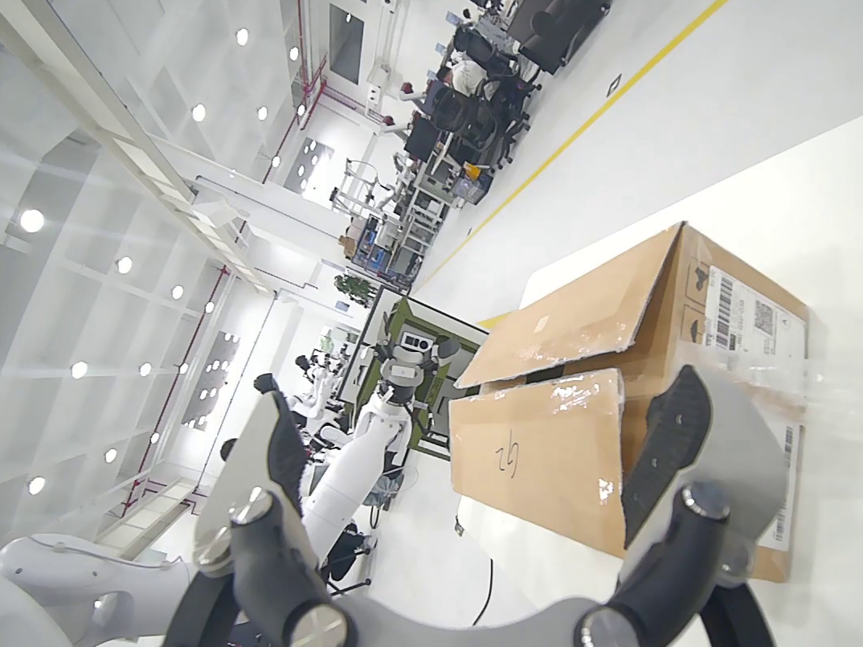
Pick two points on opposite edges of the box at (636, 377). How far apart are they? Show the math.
True size ≈ 23.5 cm
Opposite edges: (609, 553), (659, 233)
Size in pixels = √((659 - 609)² + (553 - 233)²) = 324 px
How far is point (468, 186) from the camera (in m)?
4.461
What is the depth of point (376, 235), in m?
5.722
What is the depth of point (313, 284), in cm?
604.7
